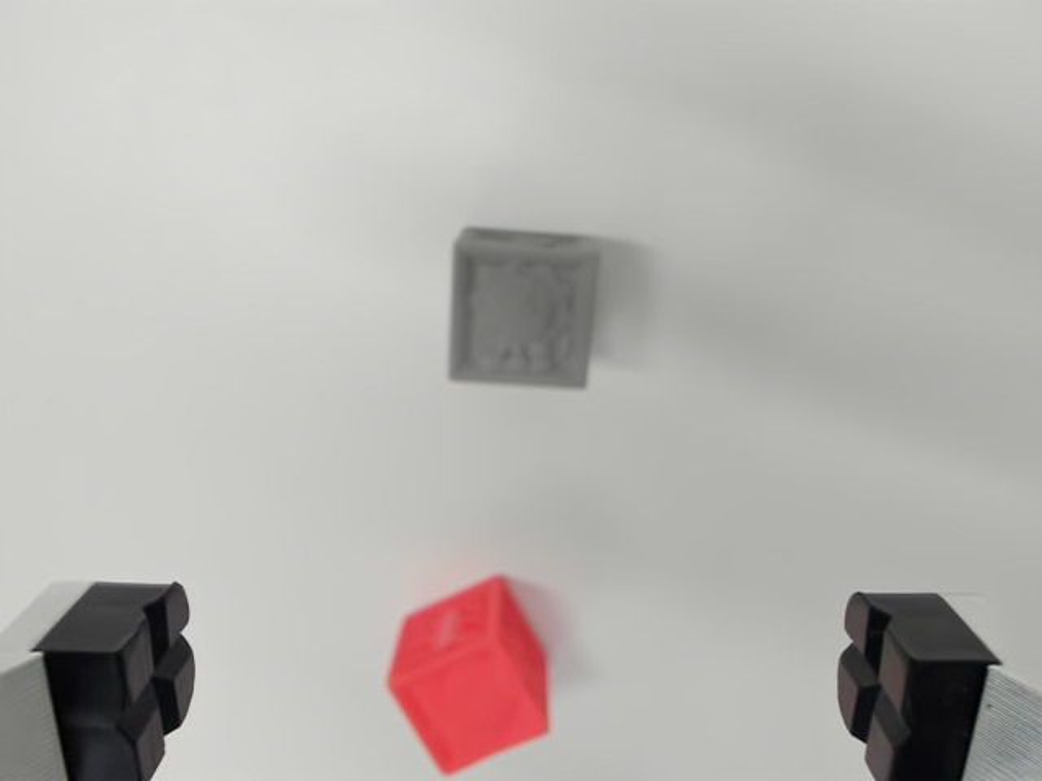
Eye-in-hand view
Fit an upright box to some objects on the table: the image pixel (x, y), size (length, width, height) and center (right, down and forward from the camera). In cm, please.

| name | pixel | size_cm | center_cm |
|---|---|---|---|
| gray cube | [523, 303] | [5.5, 5.3, 5.4] | [0.1, -3.6, 33.6] |
| red cube | [468, 672] | [5.8, 5.6, 5.2] | [-2.1, 12.7, 38.4] |

